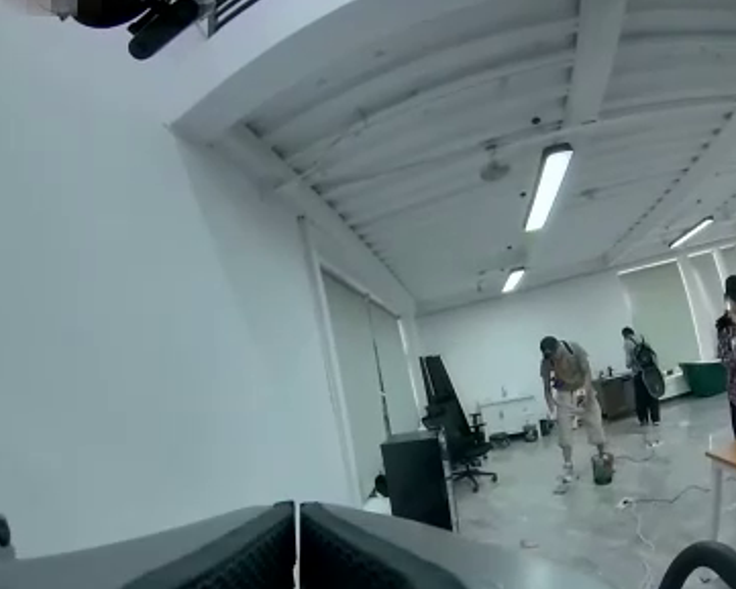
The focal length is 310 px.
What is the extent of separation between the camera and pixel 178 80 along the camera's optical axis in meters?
1.152

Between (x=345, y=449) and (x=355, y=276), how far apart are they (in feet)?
6.280

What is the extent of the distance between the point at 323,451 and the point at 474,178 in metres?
2.299

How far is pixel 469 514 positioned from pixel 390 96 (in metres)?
3.456

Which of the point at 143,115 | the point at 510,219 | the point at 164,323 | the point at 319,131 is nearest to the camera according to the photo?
the point at 164,323

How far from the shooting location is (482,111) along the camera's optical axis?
1.818 metres

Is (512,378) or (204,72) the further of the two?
(512,378)

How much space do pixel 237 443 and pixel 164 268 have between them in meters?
0.679

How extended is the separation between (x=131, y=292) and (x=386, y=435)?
123.38 inches

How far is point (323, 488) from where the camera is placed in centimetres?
139.1

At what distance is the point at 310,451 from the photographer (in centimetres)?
139.4

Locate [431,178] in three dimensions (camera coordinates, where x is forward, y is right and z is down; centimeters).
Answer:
(239.4, 49.6, -89.1)

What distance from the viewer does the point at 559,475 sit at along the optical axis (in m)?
3.052

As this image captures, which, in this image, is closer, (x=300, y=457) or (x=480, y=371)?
(x=300, y=457)

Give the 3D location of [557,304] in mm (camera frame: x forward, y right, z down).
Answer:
(4819, 3068, 79)

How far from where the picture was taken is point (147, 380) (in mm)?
698

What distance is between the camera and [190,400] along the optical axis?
0.819 metres

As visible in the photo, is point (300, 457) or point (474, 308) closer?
point (300, 457)

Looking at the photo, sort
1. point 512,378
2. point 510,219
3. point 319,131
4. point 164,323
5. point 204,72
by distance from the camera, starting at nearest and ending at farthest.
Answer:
point 164,323 → point 204,72 → point 319,131 → point 510,219 → point 512,378

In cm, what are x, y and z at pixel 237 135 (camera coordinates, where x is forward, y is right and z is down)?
(142.7, -62.2, -83.6)

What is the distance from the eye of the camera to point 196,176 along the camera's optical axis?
3.900ft

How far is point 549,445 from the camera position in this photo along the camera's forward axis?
4.335 m

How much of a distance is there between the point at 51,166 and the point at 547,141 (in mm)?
2639
